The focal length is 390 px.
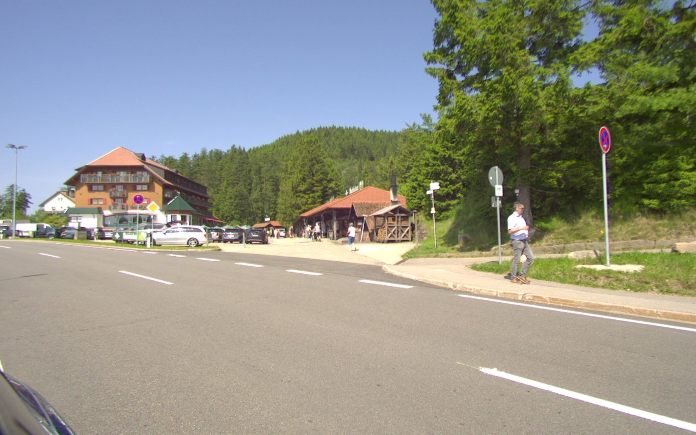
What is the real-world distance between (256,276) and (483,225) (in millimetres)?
14022

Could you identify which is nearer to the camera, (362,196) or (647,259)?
(647,259)

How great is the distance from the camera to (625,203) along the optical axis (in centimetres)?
1393

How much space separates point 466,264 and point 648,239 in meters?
5.78

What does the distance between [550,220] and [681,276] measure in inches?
315

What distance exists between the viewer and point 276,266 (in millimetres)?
12999

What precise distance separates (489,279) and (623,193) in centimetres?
897

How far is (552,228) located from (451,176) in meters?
12.2

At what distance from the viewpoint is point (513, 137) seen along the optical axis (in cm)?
1523

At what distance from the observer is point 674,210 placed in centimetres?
1262

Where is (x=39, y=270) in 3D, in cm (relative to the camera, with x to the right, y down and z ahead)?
(-1020, 172, 1296)

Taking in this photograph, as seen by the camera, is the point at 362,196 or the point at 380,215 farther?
the point at 362,196

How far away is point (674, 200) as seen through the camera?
41.1 ft

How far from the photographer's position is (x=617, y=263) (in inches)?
360

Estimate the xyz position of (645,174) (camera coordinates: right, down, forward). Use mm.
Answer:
(10659, -1509, 13860)

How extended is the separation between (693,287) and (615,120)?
795 centimetres

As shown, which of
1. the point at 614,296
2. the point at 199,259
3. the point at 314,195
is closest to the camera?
the point at 614,296

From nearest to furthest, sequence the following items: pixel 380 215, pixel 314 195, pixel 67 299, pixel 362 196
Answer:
1. pixel 67 299
2. pixel 380 215
3. pixel 362 196
4. pixel 314 195

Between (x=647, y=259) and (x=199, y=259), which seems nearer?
(x=647, y=259)

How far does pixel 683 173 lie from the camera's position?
12613mm

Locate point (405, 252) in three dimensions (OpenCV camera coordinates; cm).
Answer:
(316, 189, 2136)

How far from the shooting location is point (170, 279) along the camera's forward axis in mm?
10210

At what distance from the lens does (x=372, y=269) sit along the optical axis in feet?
41.2
